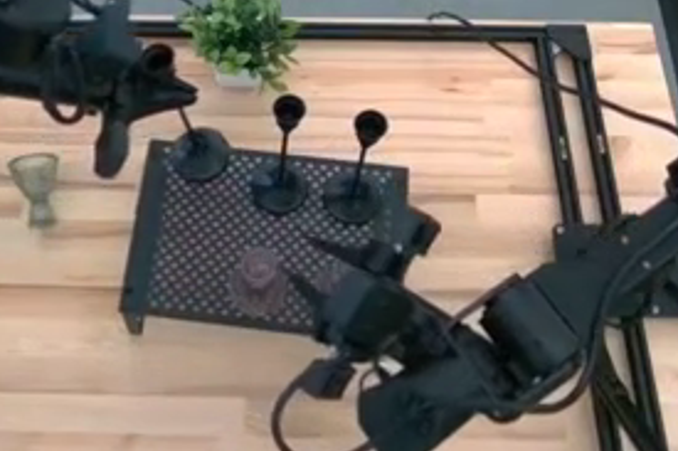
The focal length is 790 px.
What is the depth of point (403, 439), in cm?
54.4
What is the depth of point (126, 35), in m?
0.68
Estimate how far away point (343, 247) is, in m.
0.69
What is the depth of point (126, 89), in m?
0.73
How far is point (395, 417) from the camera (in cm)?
54.6
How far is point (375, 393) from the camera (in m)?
0.56
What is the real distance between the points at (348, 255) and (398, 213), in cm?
6.1
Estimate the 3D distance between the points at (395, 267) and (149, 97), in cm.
27.2
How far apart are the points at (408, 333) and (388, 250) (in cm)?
7.1
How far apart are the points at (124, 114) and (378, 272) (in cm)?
27.1
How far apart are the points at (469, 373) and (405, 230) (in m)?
0.13
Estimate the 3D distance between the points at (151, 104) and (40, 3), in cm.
16.6
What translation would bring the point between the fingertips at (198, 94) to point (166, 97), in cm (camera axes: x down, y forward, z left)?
0.4, -2.9, 2.9
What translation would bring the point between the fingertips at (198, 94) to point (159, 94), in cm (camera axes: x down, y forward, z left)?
0.2, -3.3, 3.6
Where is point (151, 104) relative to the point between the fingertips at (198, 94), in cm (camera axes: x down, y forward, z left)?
1.1, -1.7, 4.5
